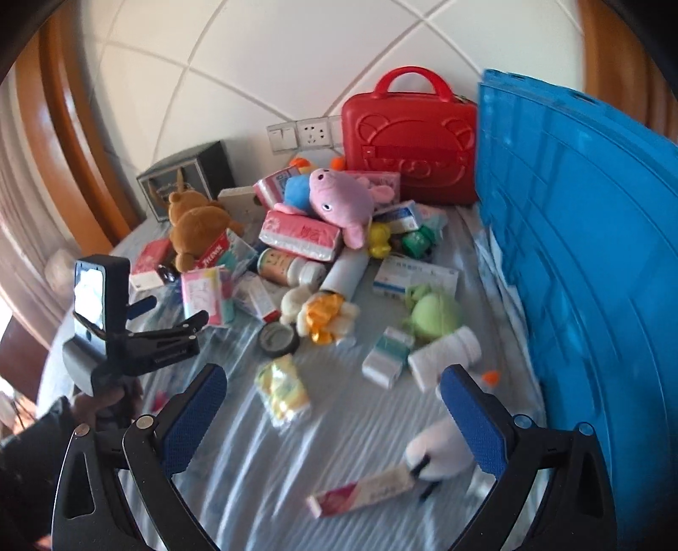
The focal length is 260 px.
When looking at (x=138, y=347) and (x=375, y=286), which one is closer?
(x=138, y=347)

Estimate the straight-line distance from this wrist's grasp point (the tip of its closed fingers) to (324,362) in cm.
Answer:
20.8

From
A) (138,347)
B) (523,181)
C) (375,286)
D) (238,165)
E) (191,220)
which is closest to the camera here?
(138,347)

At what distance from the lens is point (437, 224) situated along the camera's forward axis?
410 millimetres

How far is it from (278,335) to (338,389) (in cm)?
11.3

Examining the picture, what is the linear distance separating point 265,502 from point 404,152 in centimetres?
59.6

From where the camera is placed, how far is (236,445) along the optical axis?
263mm

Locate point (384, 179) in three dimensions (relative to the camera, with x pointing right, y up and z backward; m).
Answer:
(0.096, 0.205, -0.453)

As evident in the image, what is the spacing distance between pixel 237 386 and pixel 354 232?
0.27 metres

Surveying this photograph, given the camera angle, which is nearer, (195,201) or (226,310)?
(226,310)

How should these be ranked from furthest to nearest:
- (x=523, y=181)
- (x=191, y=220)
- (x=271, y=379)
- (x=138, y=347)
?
(x=191, y=220), (x=271, y=379), (x=523, y=181), (x=138, y=347)

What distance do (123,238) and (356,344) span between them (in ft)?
3.26

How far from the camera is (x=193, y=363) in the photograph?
0.34 m

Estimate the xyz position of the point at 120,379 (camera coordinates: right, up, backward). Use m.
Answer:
(-0.182, -0.077, -0.159)

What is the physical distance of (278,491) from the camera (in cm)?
22.2

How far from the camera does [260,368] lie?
1.097ft

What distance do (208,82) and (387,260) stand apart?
0.66 meters

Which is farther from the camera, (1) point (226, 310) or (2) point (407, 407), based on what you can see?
(1) point (226, 310)

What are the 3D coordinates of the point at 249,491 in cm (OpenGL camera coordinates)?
(-9.7, -23.1, -22.3)

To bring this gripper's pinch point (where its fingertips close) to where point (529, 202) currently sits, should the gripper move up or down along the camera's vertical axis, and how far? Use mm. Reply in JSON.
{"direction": "up", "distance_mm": 128}

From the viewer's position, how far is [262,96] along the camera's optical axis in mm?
512

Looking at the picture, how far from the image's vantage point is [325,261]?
391mm

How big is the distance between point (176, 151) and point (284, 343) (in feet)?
2.35

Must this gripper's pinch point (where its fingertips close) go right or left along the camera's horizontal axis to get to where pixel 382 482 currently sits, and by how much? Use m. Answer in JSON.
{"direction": "right", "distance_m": 0.048}

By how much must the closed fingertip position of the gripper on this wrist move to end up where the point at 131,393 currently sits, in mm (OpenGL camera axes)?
(-177, -54, -34)

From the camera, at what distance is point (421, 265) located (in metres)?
0.39

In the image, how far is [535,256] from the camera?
0.690 feet
